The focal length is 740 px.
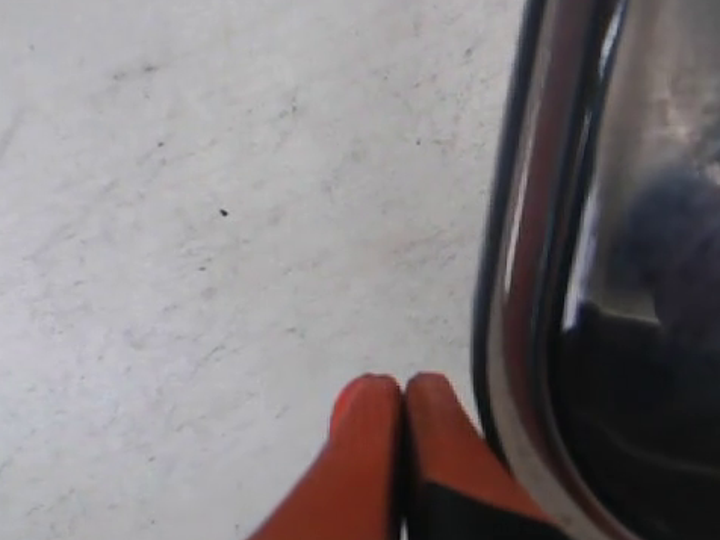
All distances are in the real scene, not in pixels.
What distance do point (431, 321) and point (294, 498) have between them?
89 mm

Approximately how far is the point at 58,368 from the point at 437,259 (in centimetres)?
9.0

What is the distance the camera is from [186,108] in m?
0.160

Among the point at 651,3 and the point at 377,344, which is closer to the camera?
the point at 651,3

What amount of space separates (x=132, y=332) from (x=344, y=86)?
0.239 feet

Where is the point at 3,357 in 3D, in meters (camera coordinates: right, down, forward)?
(-0.080, 0.020, 0.175)

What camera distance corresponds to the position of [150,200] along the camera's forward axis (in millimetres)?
165

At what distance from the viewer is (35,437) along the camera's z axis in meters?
0.179

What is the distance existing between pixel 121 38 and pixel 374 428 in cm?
10.5

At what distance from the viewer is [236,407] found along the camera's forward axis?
0.175 meters

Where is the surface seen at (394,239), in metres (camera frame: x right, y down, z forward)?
(0.008, -0.007, 0.164)

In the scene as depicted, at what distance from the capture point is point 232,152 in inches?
6.36

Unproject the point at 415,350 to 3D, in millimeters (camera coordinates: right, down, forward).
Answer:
(13, 18, 170)

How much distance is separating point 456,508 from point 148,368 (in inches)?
4.37

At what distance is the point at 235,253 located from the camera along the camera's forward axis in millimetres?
167

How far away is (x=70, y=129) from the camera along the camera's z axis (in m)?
0.162

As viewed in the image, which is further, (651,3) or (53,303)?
(53,303)

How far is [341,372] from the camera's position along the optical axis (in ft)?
0.563

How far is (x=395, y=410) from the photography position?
103 millimetres

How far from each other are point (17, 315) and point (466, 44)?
116 mm

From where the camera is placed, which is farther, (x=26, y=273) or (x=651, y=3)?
(x=26, y=273)
